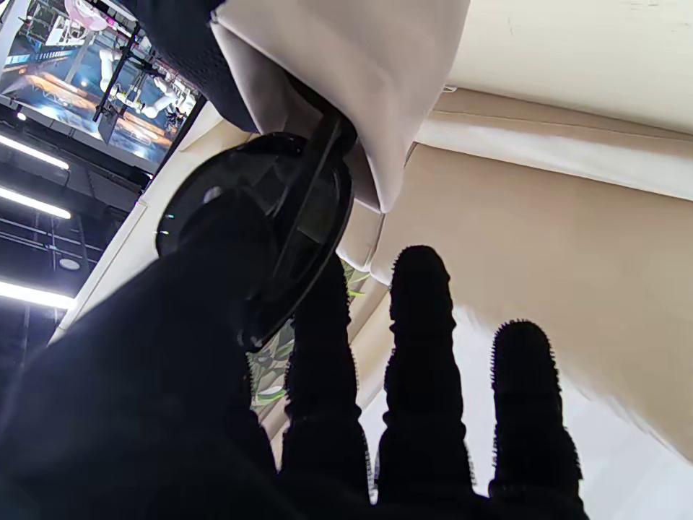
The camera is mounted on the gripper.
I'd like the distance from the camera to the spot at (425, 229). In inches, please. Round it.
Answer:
21 in.
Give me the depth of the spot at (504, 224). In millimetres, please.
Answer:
473 mm.
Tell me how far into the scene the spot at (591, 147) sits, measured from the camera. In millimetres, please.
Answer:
446 mm.
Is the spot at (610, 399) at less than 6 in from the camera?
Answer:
No.
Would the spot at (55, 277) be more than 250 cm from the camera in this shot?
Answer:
Yes.
